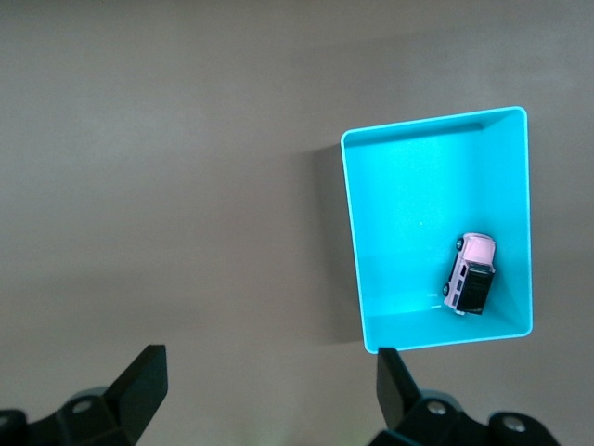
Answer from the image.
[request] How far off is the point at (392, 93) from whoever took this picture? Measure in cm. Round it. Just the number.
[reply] 49
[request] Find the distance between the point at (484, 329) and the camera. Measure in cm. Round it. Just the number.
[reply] 48
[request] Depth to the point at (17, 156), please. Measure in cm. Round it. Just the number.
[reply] 51
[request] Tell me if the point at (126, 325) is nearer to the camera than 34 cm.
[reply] No.
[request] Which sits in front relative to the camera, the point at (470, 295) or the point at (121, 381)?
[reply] point at (121, 381)
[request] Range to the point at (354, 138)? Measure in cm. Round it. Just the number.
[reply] 47
